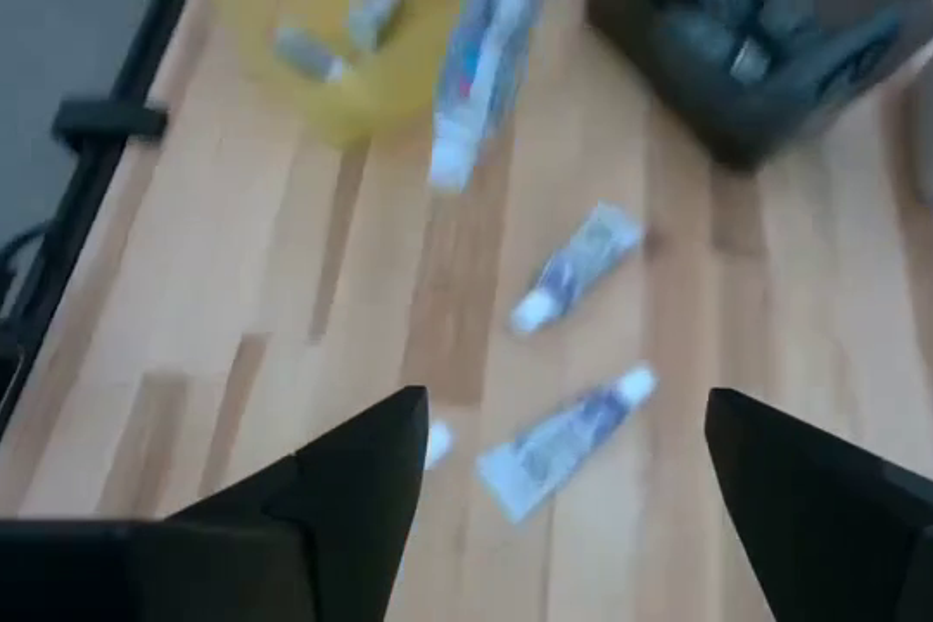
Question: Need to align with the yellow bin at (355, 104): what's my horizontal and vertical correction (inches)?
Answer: left: 4.1, up: 2.2

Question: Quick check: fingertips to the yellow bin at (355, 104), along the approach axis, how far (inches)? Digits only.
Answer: 9.8

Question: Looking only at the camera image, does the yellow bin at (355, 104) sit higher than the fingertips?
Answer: yes

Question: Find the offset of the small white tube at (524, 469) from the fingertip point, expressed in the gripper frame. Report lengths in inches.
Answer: left: 0.2, down: 4.7, forward: 5.8

